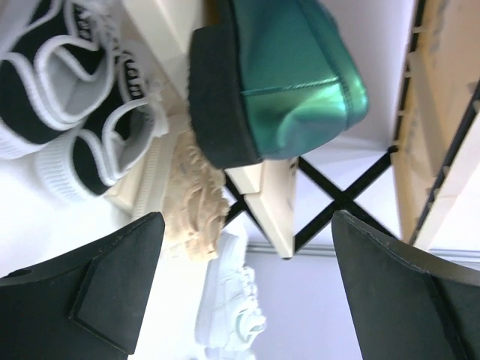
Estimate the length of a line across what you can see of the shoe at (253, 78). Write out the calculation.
Physical span ≈ 9.5 cm
Edge pixels: (189, 89), (353, 62)
Span in the image = sqrt((353 - 189)^2 + (89 - 62)^2) = 166 px
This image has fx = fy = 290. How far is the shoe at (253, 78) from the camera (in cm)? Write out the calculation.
Distance = focal length * physical span / span in the image = 290 * 9.5 / 166 = 16.6 cm
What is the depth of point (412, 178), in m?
0.44
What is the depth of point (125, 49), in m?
0.36
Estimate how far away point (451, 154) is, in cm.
24.1
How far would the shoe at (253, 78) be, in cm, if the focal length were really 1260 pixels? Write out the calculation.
Distance = focal length * physical span / span in the image = 1260 * 9.5 / 166 = 72.1 cm
